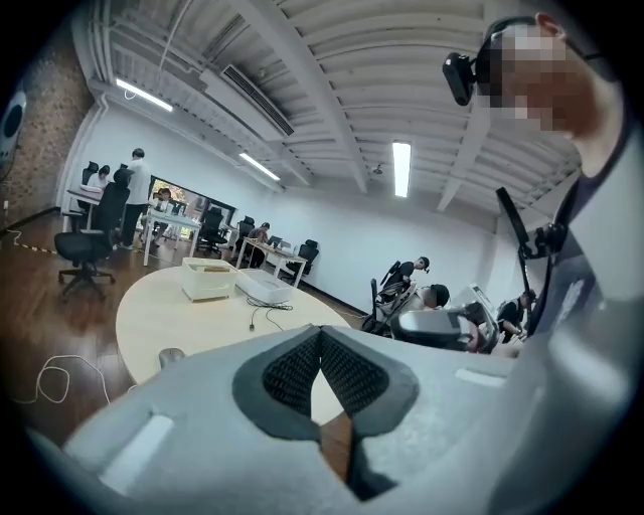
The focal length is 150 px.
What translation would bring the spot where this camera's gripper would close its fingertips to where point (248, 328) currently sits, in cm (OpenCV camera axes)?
(-25.2, 19.8, 33.9)

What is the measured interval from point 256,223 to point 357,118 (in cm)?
430.0

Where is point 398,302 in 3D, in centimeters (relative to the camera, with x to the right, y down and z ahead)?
(63.7, 40.1, 113.2)

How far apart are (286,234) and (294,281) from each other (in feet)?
4.584

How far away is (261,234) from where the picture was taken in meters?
2.968

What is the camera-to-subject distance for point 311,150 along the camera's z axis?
282.6 cm

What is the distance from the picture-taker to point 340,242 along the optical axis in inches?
136.80

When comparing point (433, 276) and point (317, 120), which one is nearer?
point (317, 120)

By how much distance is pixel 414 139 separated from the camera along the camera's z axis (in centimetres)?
157.4

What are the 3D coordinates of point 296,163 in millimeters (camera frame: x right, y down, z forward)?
(-596, -2174, 3328)

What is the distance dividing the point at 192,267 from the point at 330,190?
12.344 feet

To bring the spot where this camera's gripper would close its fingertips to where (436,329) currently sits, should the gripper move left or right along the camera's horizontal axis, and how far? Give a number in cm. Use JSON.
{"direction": "right", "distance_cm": 10.4}

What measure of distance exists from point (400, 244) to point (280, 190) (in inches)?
149.96

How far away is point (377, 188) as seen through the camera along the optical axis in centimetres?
317.9

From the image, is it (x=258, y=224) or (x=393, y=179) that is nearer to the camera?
(x=393, y=179)

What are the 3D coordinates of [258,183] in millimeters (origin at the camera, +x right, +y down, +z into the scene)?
(-2101, -2336, 4602)

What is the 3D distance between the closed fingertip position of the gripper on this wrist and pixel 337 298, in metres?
3.401

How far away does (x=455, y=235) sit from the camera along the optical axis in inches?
94.14

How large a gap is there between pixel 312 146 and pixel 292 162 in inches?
29.41

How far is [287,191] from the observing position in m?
4.453

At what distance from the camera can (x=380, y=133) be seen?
1.727m

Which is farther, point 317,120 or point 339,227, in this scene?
point 339,227

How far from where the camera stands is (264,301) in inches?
24.95

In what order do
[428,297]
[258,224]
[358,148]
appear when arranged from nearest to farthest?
[428,297] < [358,148] < [258,224]

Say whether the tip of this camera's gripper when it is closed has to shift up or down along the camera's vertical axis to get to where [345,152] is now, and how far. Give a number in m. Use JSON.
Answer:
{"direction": "up", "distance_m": 1.644}

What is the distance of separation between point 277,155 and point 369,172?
1.994 meters

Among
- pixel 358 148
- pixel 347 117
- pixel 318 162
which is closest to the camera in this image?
pixel 347 117
